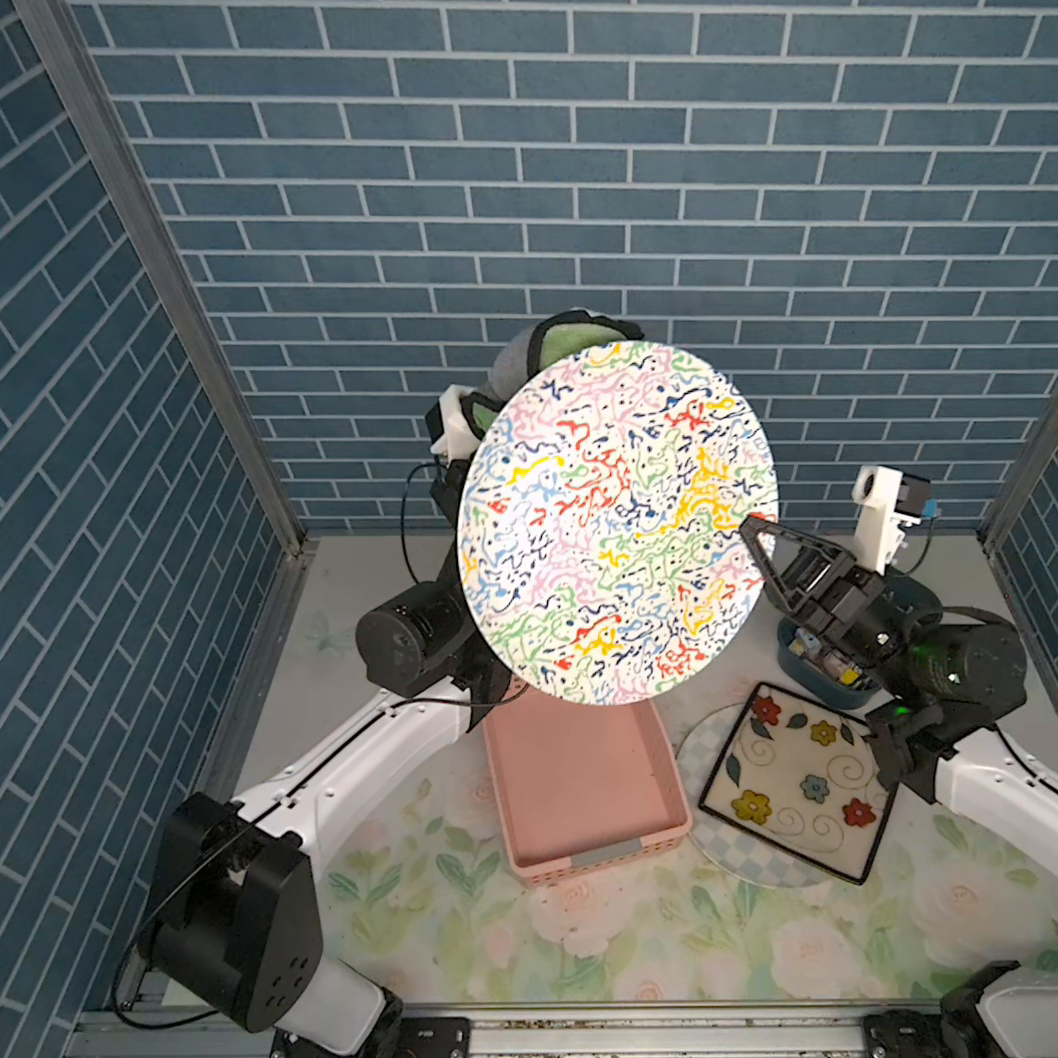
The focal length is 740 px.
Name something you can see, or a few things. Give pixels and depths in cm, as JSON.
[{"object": "round checkered plate", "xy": [756, 857], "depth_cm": 88.5}]
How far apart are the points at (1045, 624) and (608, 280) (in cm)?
83.6
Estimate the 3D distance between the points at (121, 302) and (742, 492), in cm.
76.5
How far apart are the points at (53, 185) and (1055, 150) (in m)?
1.068
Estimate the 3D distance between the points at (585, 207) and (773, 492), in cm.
51.0
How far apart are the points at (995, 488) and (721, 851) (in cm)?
76.9
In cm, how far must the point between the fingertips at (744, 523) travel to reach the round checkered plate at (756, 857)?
49.1
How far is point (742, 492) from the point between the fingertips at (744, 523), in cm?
2.5
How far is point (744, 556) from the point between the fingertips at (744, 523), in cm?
2.6
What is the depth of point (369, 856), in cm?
88.7
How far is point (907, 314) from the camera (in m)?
0.971
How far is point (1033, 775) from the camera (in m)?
0.533
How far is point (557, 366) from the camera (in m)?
0.455
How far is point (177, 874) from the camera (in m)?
0.439
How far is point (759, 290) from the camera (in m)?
0.952
